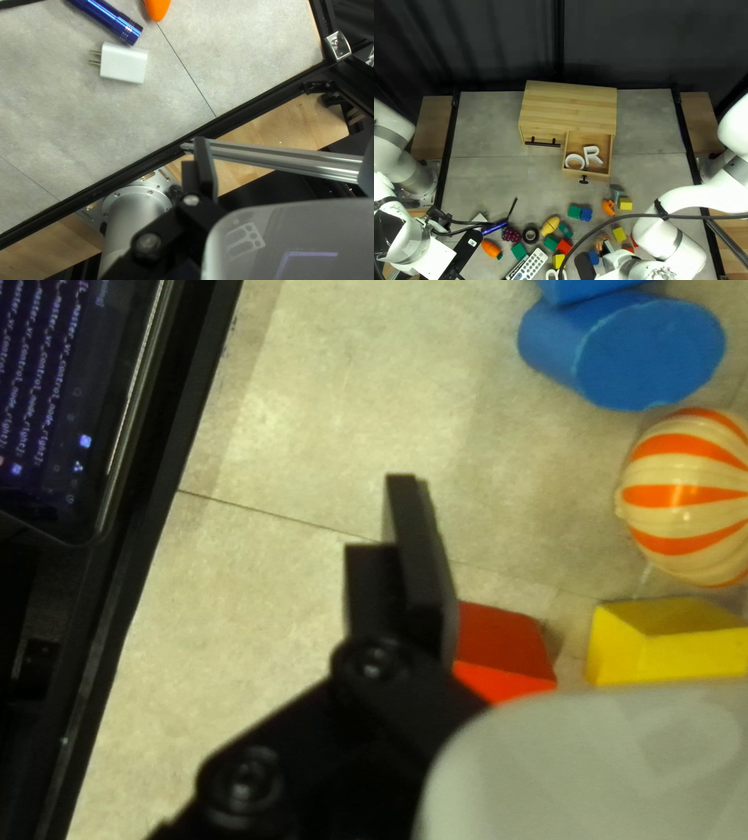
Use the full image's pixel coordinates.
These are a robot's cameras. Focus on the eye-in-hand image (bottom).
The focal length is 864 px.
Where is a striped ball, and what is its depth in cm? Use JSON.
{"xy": [694, 497], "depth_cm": 25.1}
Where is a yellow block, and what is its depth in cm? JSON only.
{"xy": [671, 641], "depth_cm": 28.0}
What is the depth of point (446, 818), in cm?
7.4
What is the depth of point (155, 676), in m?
0.29
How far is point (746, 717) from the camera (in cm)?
7.8
